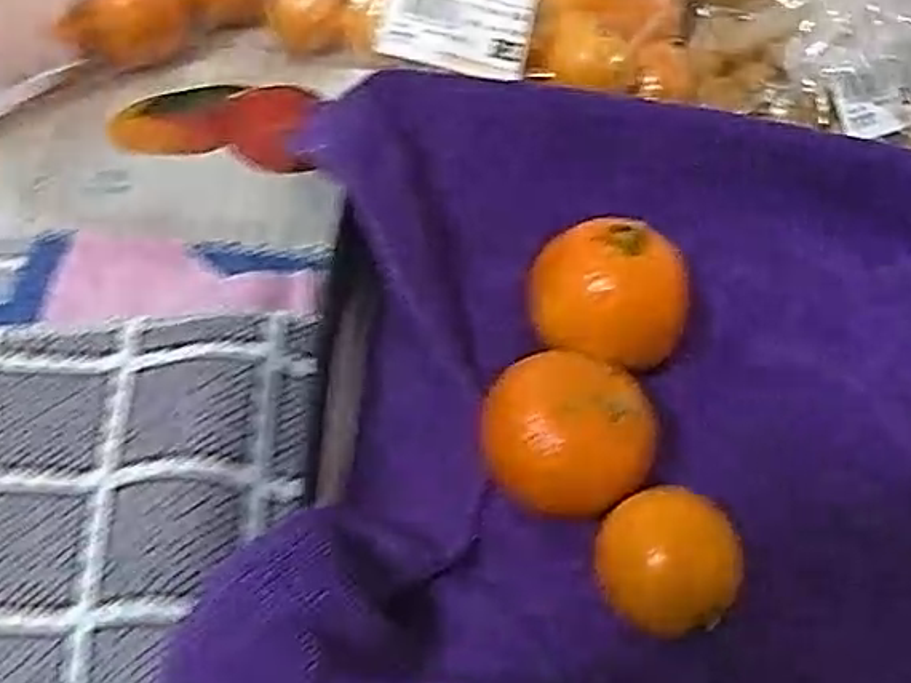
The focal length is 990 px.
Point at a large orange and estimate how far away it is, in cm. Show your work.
Location: (561, 426)
Opposite edges: (481, 433), (656, 433)
Span in the image = 656 - 481 = 175 px
True span ≈ 4.1 cm
Distance = focal length × true span / span in the image = 990 × 4.1 / 175 = 23.2 cm
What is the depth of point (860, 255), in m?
0.326
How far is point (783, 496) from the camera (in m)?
0.261
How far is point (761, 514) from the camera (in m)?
0.257
